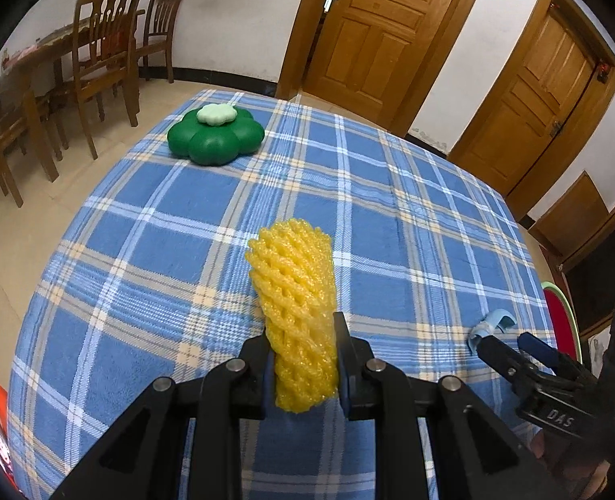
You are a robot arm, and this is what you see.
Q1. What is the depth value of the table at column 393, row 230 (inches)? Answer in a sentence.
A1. The table at column 393, row 230 sits 8.4 in from the camera.

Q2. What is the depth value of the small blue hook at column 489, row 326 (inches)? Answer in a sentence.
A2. The small blue hook at column 489, row 326 sits 6.1 in from the camera.

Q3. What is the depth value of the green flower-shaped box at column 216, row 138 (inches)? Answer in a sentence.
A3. The green flower-shaped box at column 216, row 138 sits 7.5 in from the camera.

